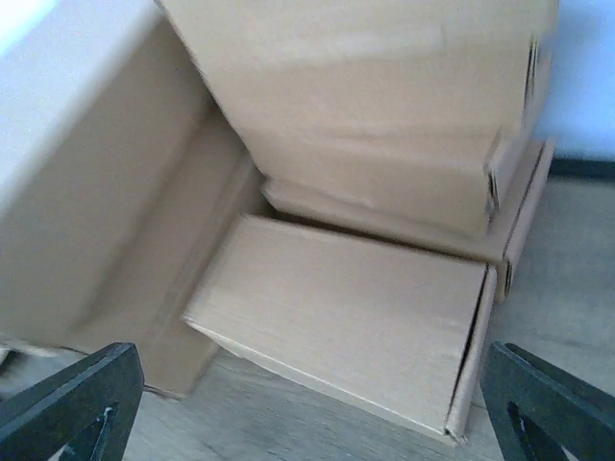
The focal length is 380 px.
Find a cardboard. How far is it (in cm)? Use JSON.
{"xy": [375, 324], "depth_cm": 21.1}
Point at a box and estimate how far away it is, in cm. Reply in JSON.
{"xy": [501, 247], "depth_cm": 20.8}
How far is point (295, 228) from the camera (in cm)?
26.8
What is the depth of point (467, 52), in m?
0.140
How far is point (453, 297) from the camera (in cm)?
20.4
